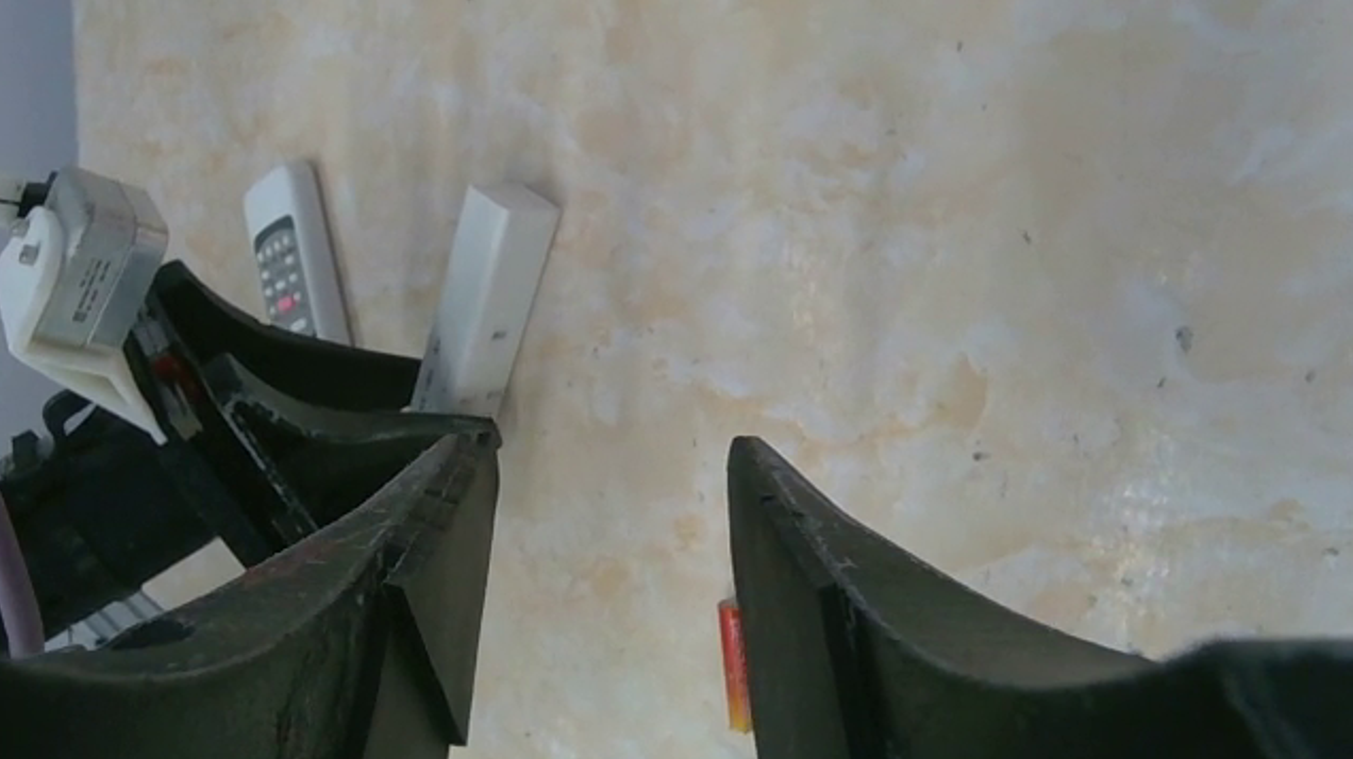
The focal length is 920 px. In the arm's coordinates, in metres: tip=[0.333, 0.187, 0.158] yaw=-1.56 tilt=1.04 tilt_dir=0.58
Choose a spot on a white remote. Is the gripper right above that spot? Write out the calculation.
White remote: at (286, 213)
Going straight down, the gripper lands at: (955, 379)
Error right in the image ≈ -0.330 m
Error up in the image ≈ 0.058 m
Image right, in the arm's axes = (cos(yaw), sin(yaw)) = (cos(-1.56), sin(-1.56)) = (0.011, -1.000)
Image up, in the arm's axes = (-sin(yaw), cos(yaw)) = (1.000, 0.011)
Move = error right · image right + error up · image up = -0.330 · (0.011, -1.000) + 0.058 · (1.000, 0.011) = (0.054, 0.331) m
Target = tip + move = (0.333, 0.187) + (0.054, 0.331) = (0.387, 0.518) m
Distance to move = √(0.054² + 0.331²) = 0.335 m
Lined up (within 0.02 m)? 0.335 ≥ 0.02, so no
